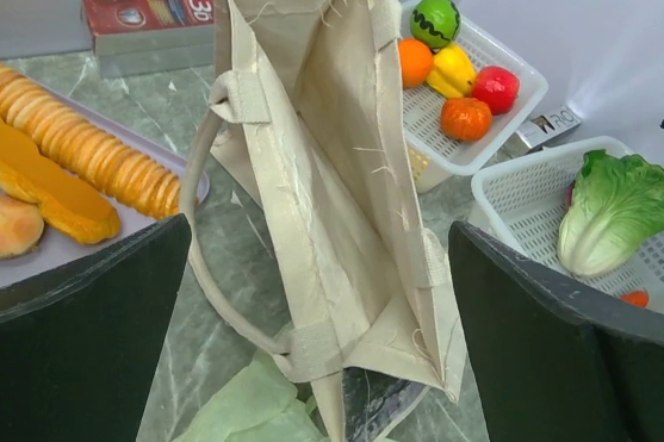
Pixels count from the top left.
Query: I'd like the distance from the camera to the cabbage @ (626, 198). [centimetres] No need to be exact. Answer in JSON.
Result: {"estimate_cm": 59}
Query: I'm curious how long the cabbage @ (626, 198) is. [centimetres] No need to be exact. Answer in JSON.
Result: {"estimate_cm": 16}
